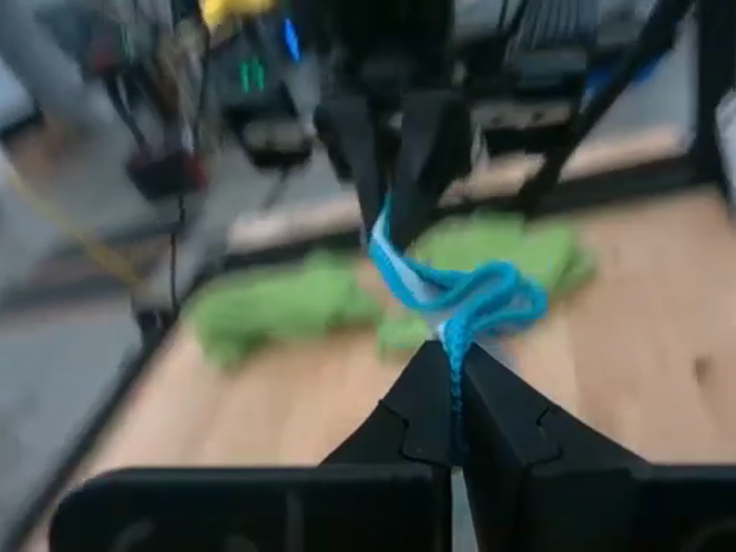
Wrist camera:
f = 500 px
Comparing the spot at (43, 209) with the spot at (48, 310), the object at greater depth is the spot at (43, 209).
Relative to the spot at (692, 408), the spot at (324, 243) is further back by 15.5 in.
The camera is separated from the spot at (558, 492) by 1.9 in.
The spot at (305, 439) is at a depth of 19.2 in.
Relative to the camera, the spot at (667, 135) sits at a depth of 26.2 in.
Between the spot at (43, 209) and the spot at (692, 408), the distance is 226.1 in.
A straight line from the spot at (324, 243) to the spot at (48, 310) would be 120.0 in long.
